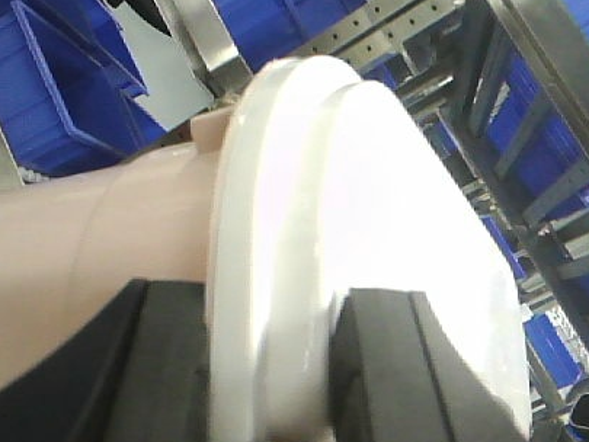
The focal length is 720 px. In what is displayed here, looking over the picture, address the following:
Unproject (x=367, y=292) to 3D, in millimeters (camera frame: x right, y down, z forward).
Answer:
(11, 11, 113)

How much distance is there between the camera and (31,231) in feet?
0.51

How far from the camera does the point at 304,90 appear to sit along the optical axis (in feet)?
0.45

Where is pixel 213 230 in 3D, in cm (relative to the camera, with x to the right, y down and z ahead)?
(-1.3, 0.1, 11.0)

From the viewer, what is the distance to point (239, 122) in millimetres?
117

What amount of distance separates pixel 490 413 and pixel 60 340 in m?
0.09

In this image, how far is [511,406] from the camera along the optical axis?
17.5cm

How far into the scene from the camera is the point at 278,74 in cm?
13.1

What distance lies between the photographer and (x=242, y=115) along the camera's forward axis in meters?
0.12

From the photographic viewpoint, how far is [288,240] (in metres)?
0.11

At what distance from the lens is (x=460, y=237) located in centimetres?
19.4

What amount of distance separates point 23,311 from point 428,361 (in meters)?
0.09

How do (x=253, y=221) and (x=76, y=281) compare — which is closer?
(x=253, y=221)

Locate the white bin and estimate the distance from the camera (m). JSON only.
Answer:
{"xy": [105, 265], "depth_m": 0.146}

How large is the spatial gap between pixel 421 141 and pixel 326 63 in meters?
0.04

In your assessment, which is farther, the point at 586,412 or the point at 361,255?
the point at 586,412

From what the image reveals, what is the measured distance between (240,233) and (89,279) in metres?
0.06

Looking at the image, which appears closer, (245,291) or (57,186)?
(245,291)
